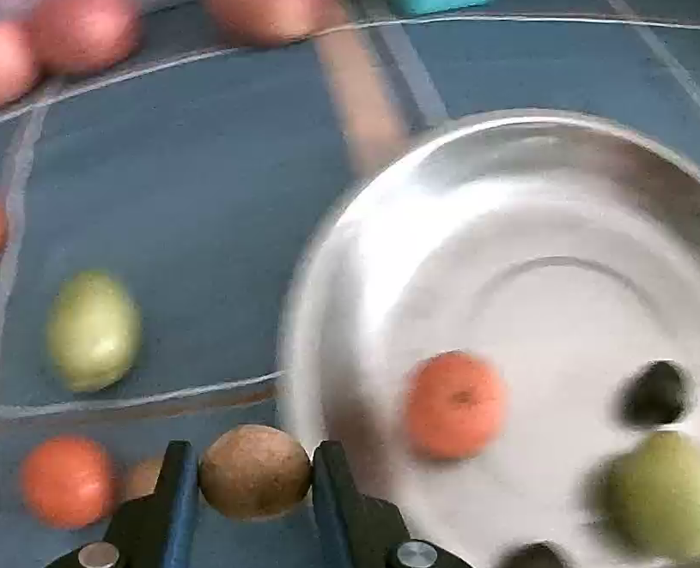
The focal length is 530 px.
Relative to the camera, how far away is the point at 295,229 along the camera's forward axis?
23.1 centimetres

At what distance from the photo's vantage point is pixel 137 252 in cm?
23.1

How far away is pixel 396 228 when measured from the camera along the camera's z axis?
0.214 metres

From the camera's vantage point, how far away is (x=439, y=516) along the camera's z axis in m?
0.172

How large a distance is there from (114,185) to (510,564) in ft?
0.823

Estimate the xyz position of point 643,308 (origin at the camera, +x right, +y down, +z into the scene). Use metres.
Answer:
(0.133, 0.008, 0.210)

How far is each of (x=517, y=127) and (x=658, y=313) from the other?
0.103 meters

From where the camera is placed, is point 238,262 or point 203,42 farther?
point 203,42

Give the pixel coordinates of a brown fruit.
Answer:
[143, 480]

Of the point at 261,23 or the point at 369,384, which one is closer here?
the point at 369,384

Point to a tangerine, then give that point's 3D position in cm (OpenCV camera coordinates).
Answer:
[454,404], at (3.5, 3.8, 16.6)

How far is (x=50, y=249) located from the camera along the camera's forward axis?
0.775 ft

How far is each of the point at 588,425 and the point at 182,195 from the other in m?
0.209

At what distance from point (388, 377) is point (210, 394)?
7.0 cm

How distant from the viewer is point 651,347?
0.659 feet

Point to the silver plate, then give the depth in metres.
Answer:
(553, 214), 0.232 metres

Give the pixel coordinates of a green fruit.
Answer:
[669, 494]

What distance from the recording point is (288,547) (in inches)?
6.62

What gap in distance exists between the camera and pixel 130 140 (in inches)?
10.53

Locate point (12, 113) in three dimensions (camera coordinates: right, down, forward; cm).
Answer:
(-22.7, -12.5, 29.7)

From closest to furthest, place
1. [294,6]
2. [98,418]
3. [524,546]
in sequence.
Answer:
[524,546]
[98,418]
[294,6]
